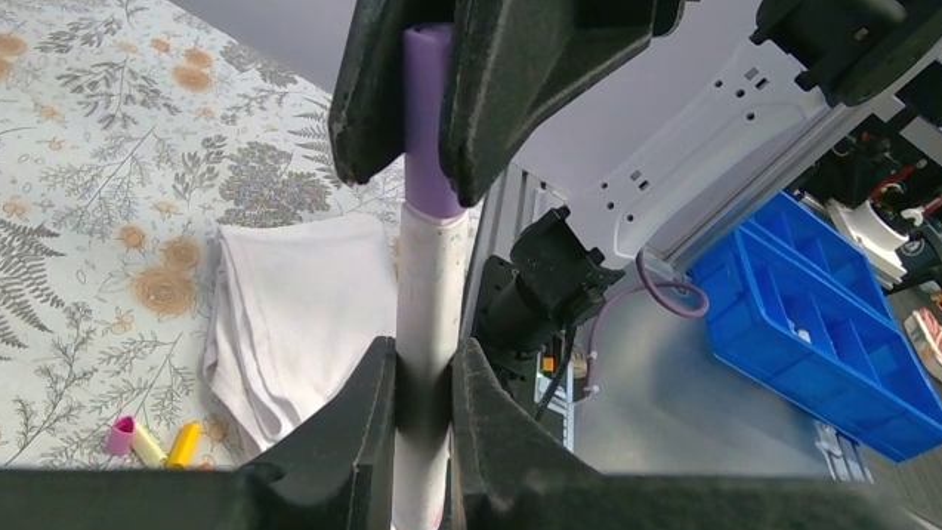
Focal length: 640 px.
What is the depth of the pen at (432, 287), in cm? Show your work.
Physical size ≈ 1.2 cm
Endpoints: (398, 287), (463, 288)
Apparent size = √((463 − 398)² + (288 − 287)²) = 65 px
Depth = focal length × physical size / apparent size = 640 × 1.2 / 65 = 11.8 cm
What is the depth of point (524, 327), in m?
0.579
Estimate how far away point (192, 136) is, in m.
0.603
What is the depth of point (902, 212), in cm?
126.6
